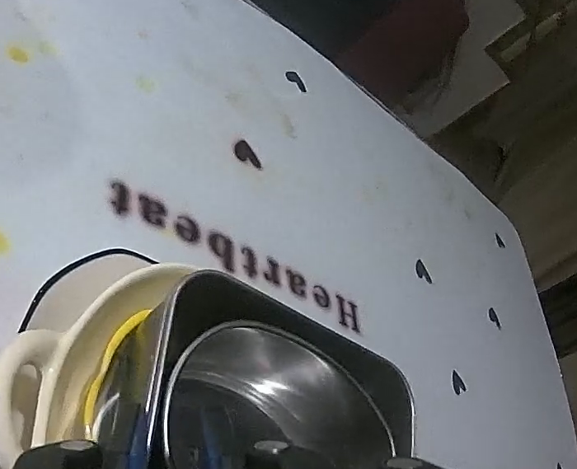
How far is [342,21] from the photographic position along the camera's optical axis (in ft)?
3.498

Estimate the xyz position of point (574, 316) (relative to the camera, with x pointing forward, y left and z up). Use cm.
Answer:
(276.6, -142.0, -37.2)

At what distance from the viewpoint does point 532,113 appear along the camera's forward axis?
116.19 inches

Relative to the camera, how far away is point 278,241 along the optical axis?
453 mm

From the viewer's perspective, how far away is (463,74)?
255.7 cm

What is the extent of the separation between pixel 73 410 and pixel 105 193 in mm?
174

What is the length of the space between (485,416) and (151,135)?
429mm

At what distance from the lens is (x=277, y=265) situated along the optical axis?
43.6cm

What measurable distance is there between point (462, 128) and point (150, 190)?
2.880 meters

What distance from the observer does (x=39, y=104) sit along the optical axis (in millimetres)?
339

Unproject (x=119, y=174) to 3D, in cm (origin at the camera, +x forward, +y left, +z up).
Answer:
(36.1, 10.1, 3.7)

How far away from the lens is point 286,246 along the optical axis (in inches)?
18.00

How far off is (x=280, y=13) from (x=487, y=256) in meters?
0.541

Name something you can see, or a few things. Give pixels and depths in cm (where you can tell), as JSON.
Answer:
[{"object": "cream two-handled bowl", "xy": [79, 350], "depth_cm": 20.8}, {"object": "square steel bowl", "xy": [378, 378]}, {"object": "white plate", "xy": [60, 284], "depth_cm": 23.5}]

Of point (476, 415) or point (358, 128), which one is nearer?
point (476, 415)

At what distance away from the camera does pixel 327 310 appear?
0.455 meters

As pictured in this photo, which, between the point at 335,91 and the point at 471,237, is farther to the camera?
the point at 471,237

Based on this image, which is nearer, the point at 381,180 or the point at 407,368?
the point at 407,368
